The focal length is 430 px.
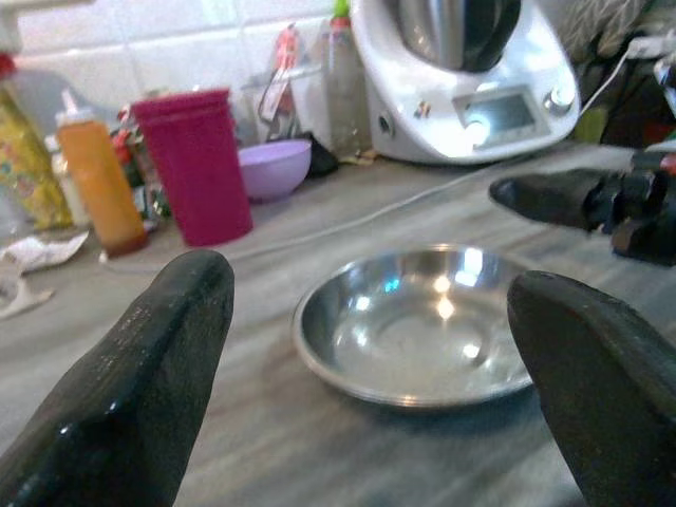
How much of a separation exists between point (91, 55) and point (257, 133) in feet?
0.835

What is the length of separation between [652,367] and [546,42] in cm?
68.9

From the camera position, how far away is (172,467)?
0.070m

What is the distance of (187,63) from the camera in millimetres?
659

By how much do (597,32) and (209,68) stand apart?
26.38 inches

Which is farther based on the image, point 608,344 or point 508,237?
point 508,237

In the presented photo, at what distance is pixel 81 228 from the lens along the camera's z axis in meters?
0.588

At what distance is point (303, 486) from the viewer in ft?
0.597

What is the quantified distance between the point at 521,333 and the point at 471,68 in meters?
0.574

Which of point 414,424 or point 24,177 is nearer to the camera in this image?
point 414,424

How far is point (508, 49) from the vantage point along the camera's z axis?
1.992 ft

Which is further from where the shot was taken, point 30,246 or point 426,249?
point 30,246

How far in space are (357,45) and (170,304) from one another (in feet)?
1.975

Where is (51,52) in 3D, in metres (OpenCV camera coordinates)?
(-0.406, -0.281, 0.592)

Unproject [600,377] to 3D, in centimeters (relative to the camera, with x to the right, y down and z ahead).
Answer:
(4.2, 2.0, 6.9)

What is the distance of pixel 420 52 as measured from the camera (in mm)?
588

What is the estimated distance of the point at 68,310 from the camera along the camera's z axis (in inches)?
14.95

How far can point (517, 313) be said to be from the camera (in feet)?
0.321

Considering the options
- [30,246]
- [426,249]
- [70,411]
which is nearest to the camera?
[70,411]

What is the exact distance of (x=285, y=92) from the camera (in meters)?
0.664

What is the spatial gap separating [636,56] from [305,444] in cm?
81.5

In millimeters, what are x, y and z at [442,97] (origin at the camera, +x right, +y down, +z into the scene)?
(132, -206, 564)

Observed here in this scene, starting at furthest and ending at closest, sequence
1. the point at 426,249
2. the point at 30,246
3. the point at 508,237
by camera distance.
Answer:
the point at 30,246, the point at 508,237, the point at 426,249
